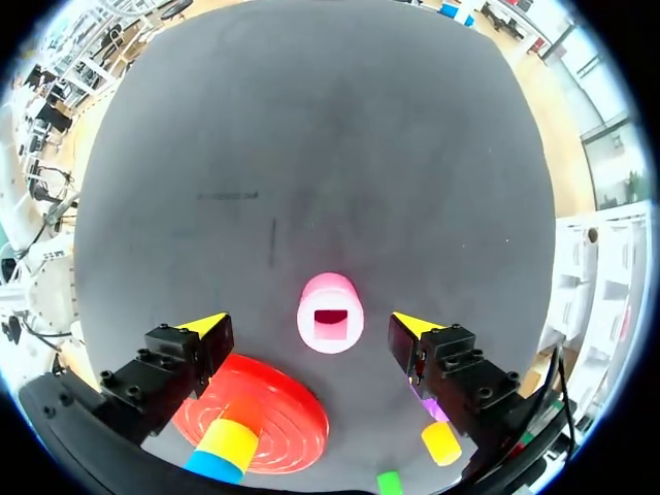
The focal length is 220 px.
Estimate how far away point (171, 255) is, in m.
0.162
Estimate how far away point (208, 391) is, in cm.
13.4
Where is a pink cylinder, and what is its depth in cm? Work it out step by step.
Pixel: (331, 315)
Endpoints: (298, 312), (363, 312)
Size in pixels = 363 − 298 = 65 px
Physical size ≈ 3.4 cm
Distance from the camera = focal length × physical size ÷ size in pixels = 220 × 3.4 ÷ 65 = 11.5 cm
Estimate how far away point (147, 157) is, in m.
0.167
